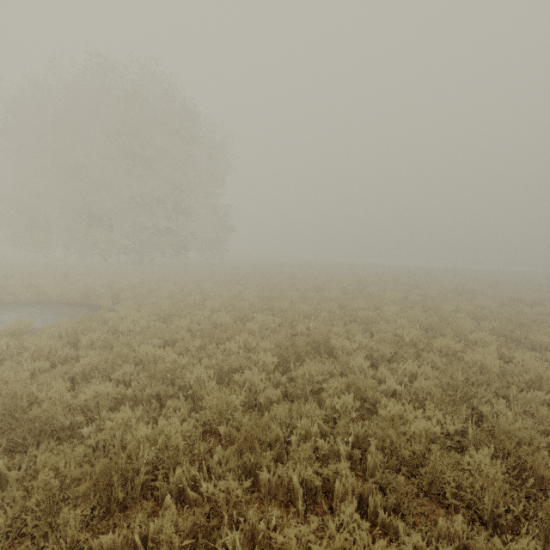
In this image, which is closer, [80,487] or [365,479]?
[80,487]

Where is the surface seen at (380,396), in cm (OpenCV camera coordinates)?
(198, 229, 517)

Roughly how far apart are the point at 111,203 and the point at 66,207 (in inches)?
195

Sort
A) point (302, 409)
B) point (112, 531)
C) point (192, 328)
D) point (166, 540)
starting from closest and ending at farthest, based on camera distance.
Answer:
point (166, 540)
point (112, 531)
point (302, 409)
point (192, 328)

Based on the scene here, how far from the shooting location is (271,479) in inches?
130

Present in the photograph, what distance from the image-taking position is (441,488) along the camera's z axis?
3281 mm

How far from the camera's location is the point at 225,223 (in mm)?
32125

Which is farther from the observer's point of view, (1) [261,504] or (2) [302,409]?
(2) [302,409]

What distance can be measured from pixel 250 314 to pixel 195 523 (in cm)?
701

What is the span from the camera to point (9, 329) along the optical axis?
24.7ft

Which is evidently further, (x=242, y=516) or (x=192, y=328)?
(x=192, y=328)

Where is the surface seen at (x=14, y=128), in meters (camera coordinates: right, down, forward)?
(-22.36, -12.56, 23.58)

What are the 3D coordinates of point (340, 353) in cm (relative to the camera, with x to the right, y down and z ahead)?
(154, 184, 644)

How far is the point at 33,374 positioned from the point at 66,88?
24.8m

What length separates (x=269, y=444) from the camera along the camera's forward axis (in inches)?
157

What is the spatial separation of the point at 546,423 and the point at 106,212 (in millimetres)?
24959

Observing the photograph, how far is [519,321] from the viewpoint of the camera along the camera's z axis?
10.3 metres

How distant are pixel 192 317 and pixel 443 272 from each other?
2988cm

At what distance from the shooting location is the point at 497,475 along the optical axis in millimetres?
2975

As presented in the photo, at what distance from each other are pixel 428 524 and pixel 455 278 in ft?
88.5

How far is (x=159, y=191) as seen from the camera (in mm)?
30578

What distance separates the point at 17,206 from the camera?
2533cm

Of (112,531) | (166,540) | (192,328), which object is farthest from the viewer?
(192,328)
